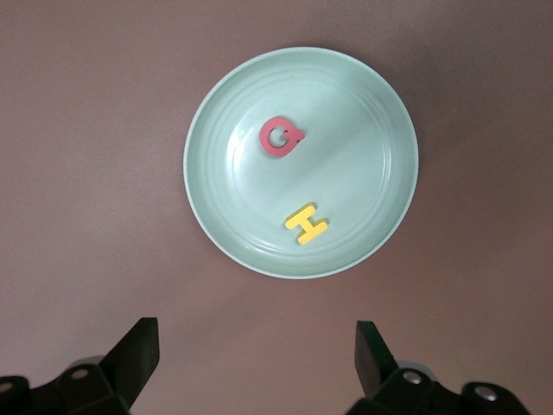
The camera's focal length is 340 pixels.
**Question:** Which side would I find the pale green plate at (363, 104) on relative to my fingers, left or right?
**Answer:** right

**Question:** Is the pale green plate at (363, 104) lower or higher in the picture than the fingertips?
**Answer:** higher

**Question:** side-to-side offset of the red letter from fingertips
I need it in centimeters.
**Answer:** 1.0 right

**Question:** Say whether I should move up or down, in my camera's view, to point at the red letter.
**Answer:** up

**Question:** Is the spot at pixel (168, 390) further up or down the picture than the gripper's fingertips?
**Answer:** down

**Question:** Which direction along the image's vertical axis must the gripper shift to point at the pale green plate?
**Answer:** up

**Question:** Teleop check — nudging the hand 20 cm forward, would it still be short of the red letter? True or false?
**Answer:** false

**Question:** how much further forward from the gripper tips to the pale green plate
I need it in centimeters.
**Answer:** 13.2

